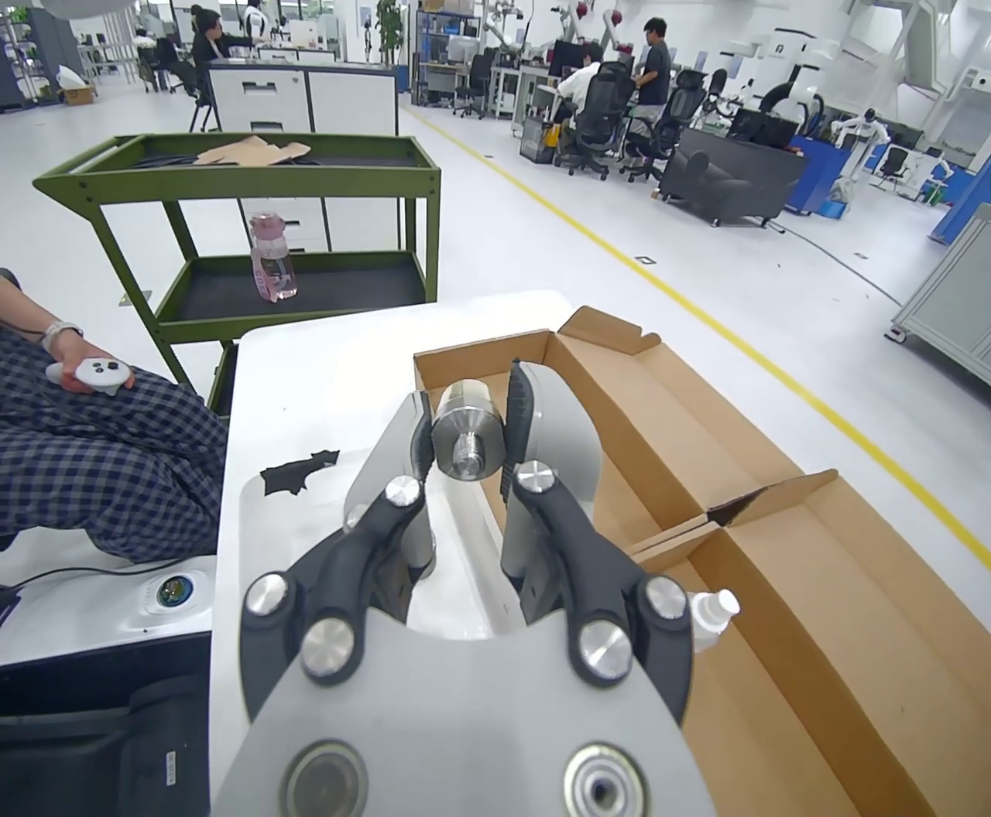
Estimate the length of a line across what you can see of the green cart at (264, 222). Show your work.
Physical size ≈ 75.1 cm
Opposite edges: (129, 297), (415, 141)
Size in pixels = √((415 - 129)² + (297 - 141)²) = 326 px
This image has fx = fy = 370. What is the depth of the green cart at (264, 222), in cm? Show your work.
Distance = focal length × physical size / size in pixels = 370 × 75.1 / 326 = 85.2 cm
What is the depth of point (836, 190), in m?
3.330
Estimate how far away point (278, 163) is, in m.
0.803
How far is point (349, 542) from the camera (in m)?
0.075
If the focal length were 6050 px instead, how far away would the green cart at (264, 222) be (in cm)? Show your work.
Distance = focal length × physical size / size in pixels = 6050 × 75.1 / 326 = 1393.7 cm
